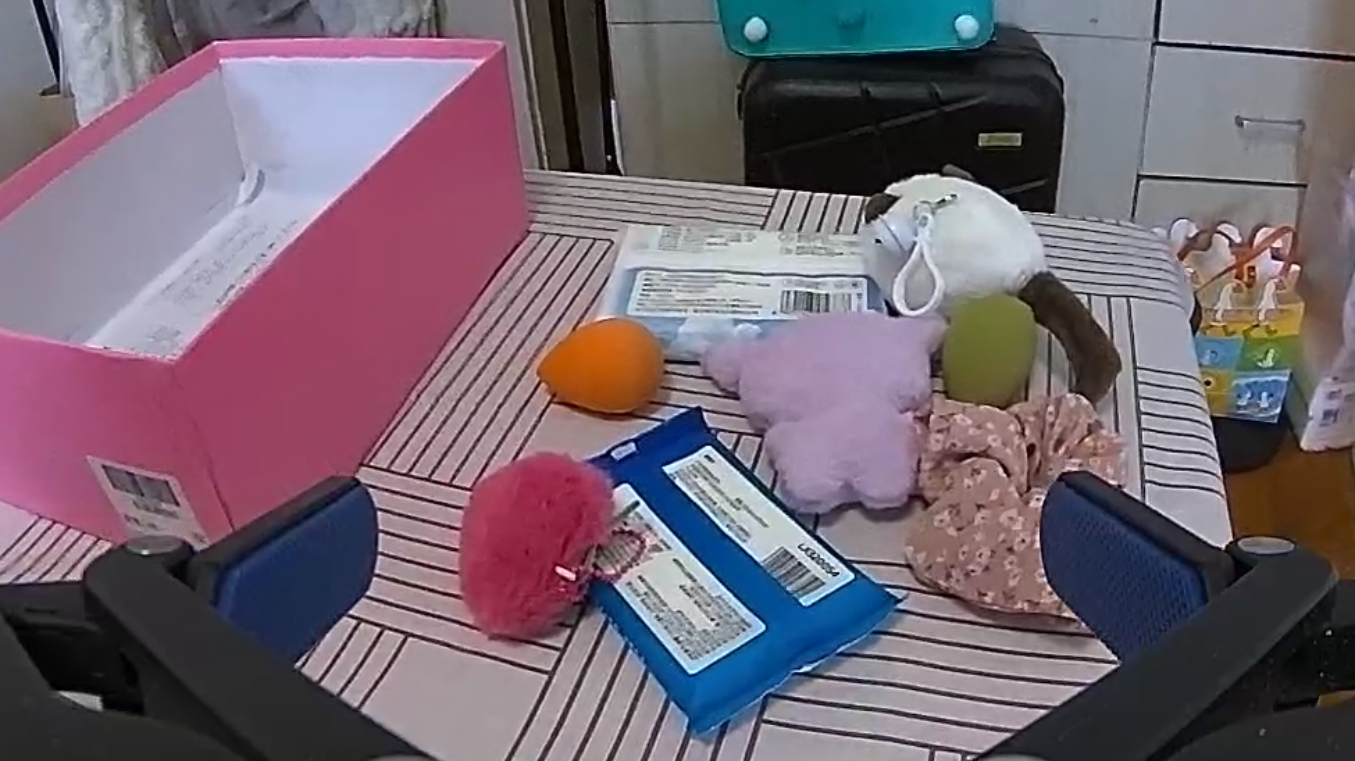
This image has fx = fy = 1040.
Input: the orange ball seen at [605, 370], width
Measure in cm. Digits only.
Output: 4.6
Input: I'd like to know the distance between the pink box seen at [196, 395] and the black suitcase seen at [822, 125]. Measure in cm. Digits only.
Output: 85.3
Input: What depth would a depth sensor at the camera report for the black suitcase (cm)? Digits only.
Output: 109.0
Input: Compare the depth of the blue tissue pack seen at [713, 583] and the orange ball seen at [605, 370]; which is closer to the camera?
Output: blue tissue pack
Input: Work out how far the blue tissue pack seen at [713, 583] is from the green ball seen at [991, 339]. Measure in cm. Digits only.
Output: 16.1
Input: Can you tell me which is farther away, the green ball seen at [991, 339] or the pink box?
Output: green ball
